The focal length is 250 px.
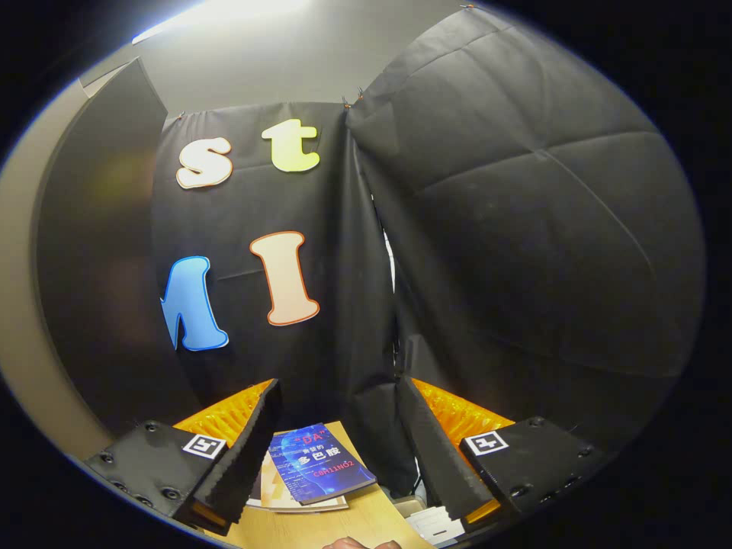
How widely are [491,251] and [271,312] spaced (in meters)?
0.623

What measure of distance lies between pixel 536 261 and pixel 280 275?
0.667 meters

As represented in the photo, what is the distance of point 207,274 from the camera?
0.609 metres

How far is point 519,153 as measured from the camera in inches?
11.26

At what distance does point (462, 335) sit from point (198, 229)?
0.799 meters

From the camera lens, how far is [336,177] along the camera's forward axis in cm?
82.2

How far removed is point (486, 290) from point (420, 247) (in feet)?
0.755

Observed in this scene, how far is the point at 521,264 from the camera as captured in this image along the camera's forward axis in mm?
345

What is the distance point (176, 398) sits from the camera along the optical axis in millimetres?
324

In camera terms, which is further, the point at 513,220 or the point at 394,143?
the point at 394,143

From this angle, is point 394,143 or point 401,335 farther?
point 401,335

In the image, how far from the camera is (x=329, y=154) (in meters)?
0.810

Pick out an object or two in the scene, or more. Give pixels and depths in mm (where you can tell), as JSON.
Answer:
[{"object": "blue book", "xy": [319, 461], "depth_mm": 371}, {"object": "wooden table", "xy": [339, 526]}, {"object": "tall dark panel", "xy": [96, 252]}]

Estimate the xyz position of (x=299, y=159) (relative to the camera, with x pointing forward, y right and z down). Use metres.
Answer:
(0.757, -0.226, -0.466)

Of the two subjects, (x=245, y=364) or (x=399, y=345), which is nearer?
(x=245, y=364)

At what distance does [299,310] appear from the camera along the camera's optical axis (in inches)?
29.25

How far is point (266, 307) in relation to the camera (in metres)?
0.696

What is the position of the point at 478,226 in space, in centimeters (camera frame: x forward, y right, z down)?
(41.6, 21.2, -10.1)
